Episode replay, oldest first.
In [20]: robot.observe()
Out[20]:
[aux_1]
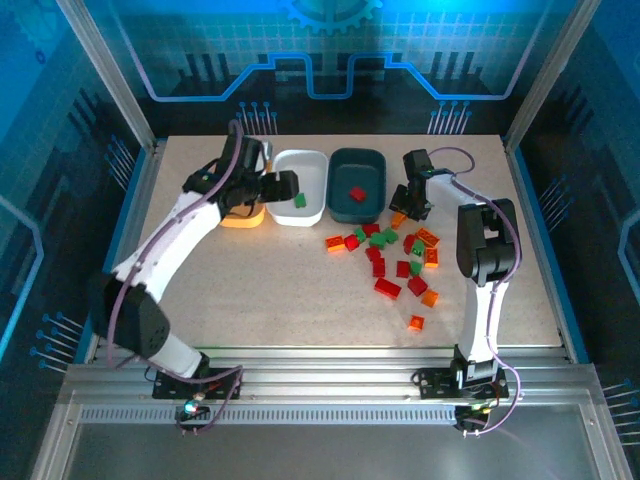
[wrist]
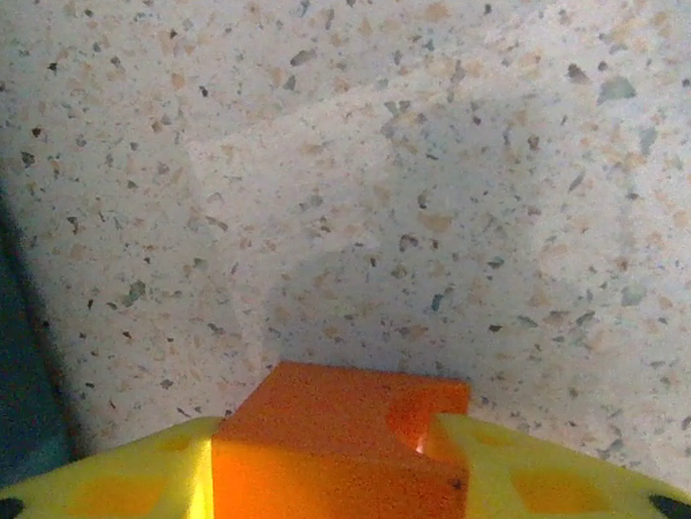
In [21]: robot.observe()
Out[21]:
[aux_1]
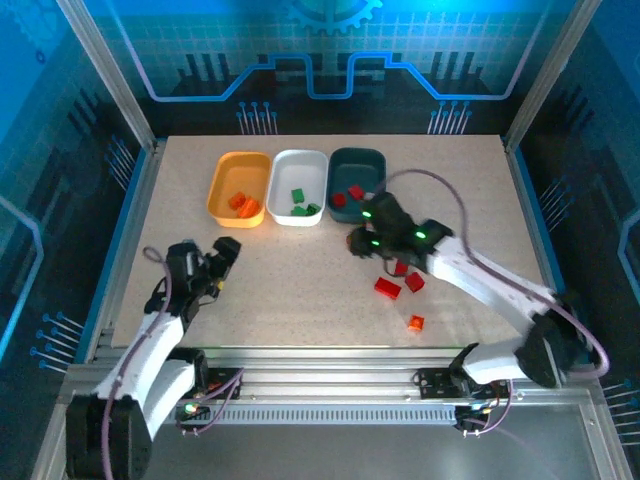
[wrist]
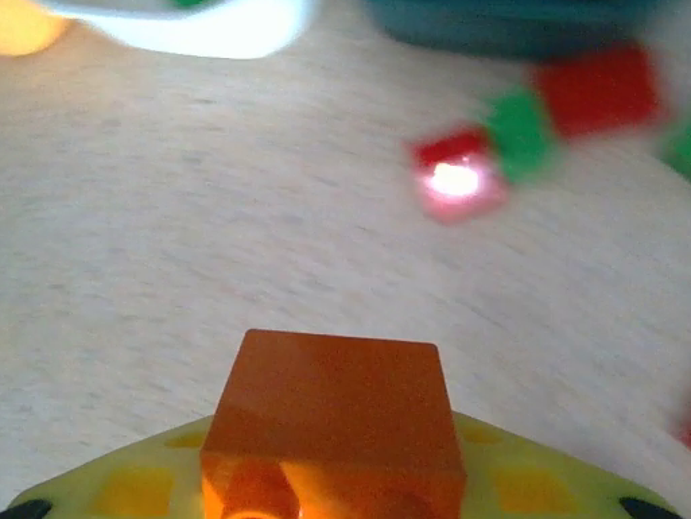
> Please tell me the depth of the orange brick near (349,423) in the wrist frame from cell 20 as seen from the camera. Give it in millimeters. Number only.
83
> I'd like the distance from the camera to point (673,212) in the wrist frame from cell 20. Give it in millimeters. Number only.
91
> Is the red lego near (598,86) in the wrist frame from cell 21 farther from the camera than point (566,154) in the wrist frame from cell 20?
Yes.
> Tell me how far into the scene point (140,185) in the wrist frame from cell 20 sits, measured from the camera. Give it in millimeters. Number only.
109
